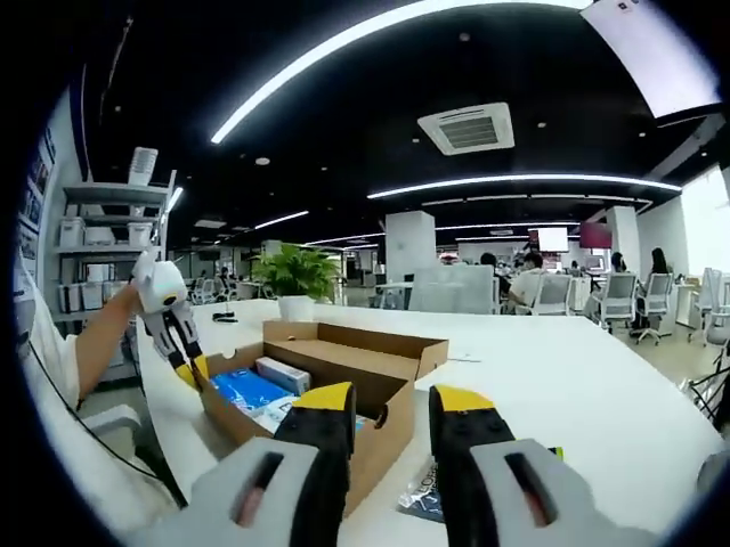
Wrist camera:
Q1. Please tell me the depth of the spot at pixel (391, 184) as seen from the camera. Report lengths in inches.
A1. It's roughly 162.1 in from the lens.

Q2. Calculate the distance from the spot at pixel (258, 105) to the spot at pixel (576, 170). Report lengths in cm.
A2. Approximately 460.4 cm.

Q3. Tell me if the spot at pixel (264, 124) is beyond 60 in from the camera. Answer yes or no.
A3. yes

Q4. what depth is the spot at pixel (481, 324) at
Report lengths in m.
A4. 0.878 m from the camera.

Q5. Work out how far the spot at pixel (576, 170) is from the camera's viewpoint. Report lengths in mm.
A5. Around 2770 mm.

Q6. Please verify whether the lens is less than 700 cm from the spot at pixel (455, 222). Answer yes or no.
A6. yes

